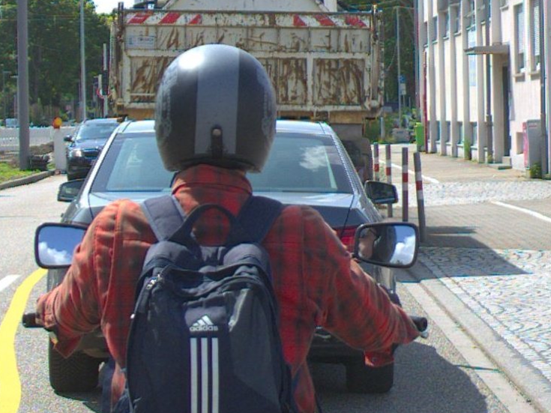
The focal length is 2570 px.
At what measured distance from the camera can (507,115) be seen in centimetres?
6366

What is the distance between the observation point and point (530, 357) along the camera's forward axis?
15662 mm

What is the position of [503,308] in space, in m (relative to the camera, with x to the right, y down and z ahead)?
(1.70, 0.76, 19.18)

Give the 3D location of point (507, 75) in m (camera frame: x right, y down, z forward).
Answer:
(5.74, -3.23, 63.45)

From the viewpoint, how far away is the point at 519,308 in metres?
19.1

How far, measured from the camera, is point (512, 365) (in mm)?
15572

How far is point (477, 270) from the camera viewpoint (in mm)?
23460

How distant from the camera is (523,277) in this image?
22.4m

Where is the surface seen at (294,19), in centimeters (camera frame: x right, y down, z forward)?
(18, -172, 2378)

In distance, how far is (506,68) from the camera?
63.7 m

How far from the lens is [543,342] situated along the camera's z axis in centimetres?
1658

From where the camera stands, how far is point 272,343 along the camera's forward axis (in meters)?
4.59
